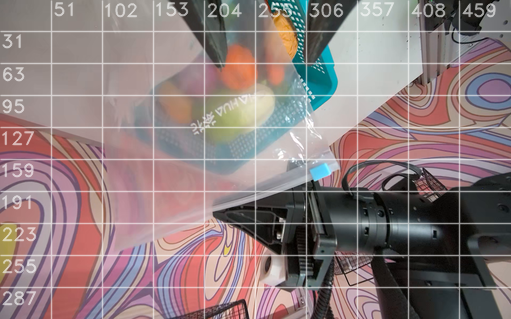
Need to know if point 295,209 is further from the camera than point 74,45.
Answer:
No.
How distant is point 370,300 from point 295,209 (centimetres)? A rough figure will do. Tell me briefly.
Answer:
64 cm
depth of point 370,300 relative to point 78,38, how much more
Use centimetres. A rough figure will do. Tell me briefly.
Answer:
27 cm more distance.
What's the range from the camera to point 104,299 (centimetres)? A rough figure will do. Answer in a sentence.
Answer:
Point 104,299 sits about 34 cm away.
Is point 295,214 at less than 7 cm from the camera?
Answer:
No.
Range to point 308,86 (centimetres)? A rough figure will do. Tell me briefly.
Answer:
Close to 41 cm.
